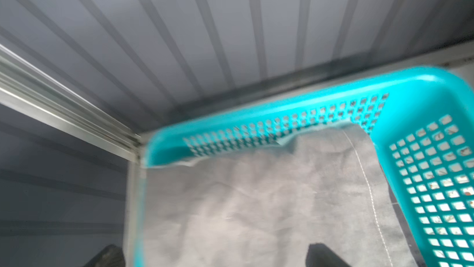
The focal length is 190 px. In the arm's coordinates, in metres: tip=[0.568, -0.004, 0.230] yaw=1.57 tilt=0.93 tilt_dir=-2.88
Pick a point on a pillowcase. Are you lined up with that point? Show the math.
Pillowcase: pixel (250, 211)
Spot straight below the gripper: (252, 243)
Error right in the image ≈ 0.002 m
Error up in the image ≈ 0.031 m
Image right, in the arm's axes = (cos(yaw), sin(yaw)) = (cos(1.57), sin(1.57)) = (0.001, 1.000)
Image up, in the arm's axes = (-sin(yaw), cos(yaw)) = (-1.000, 0.001)
Move = error right · image right + error up · image up = 0.002 · (0.001, 1.000) + 0.031 · (-1.000, 0.001) = (-0.031, 0.002) m
Target = tip + move = (0.568, -0.004) + (-0.031, 0.002) = (0.537, -0.002) m
Distance to move = √((-0.031)² + 0.002²) = 0.031 m
Lined up (within 0.02 m)? 0.031 ≥ 0.02, so no
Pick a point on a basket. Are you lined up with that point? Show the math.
Basket: pixel (416, 81)
Spot straight below the gripper: (252, 243)
Error right in the image ≈ 0.178 m
Error up in the image ≈ 0.138 m
Image right, in the arm's axes = (cos(yaw), sin(yaw)) = (cos(1.57), sin(1.57)) = (0.001, 1.000)
Image up, in the arm's axes = (-sin(yaw), cos(yaw)) = (-1.000, 0.001)
Move = error right · image right + error up · image up = 0.178 · (0.001, 1.000) + 0.138 · (-1.000, 0.001) = (-0.138, 0.178) m
Target = tip + move = (0.568, -0.004) + (-0.138, 0.178) = (0.430, 0.174) m
Distance to move = √((-0.138)² + 0.178²) = 0.225 m
Lined up (within 0.02 m)? 0.225 ≥ 0.02, so no
